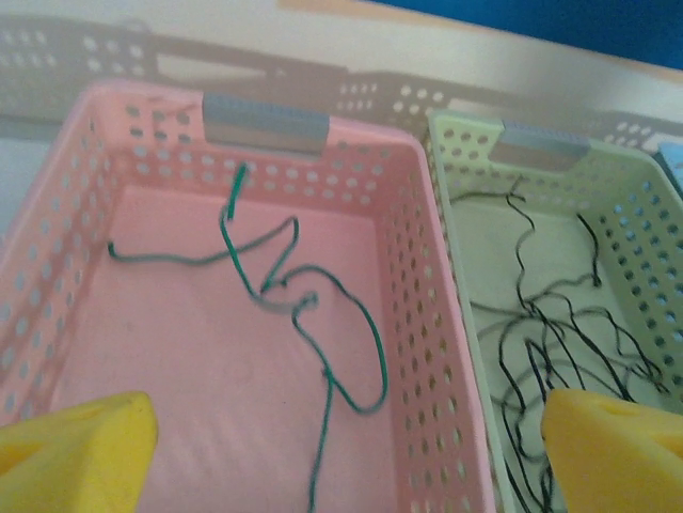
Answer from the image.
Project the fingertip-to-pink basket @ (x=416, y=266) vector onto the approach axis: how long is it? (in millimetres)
161 mm.
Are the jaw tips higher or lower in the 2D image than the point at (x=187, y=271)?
Lower.
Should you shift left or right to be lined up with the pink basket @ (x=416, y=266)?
Right.
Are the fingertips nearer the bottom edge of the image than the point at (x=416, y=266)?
Yes.
